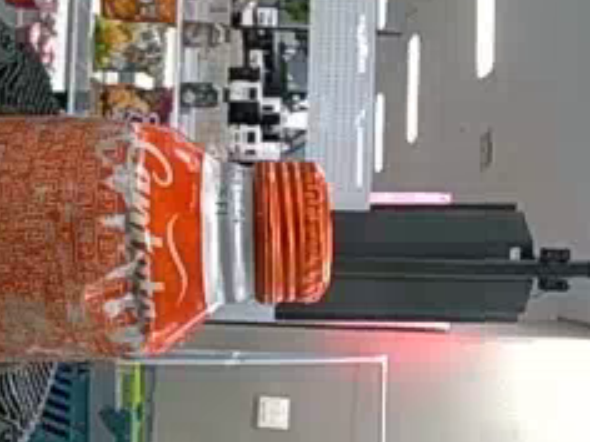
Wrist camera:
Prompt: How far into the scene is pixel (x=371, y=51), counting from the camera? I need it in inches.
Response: 66

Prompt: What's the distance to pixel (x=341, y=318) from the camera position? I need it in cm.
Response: 159

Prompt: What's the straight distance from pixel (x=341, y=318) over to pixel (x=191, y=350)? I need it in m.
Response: 0.83

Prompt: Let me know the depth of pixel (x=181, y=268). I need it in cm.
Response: 13

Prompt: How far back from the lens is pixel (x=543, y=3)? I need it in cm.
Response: 350

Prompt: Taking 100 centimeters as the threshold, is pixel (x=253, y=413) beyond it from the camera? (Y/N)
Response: Y.

